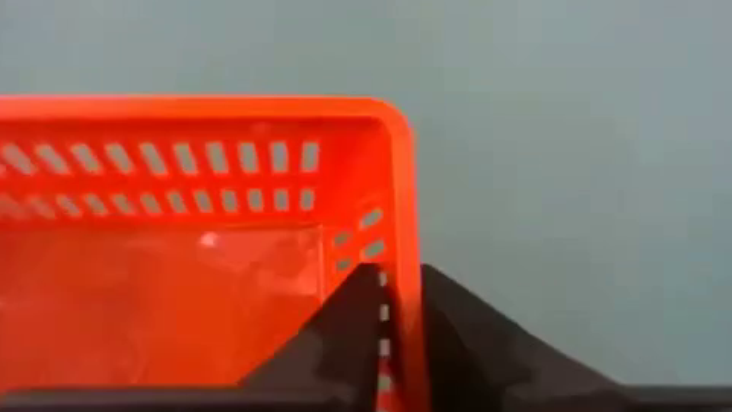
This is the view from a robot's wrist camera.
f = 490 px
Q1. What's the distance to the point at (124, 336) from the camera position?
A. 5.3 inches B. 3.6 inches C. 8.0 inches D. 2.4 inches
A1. A

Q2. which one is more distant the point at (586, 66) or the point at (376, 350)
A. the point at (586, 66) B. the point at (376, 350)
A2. A

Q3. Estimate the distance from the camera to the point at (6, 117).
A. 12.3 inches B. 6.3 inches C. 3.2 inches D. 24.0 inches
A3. C

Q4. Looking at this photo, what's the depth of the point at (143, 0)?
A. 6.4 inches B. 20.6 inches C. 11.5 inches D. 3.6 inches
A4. A

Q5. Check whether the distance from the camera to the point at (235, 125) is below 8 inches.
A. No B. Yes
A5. B

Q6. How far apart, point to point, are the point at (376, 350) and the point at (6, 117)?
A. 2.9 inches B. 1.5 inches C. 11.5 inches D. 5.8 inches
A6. A

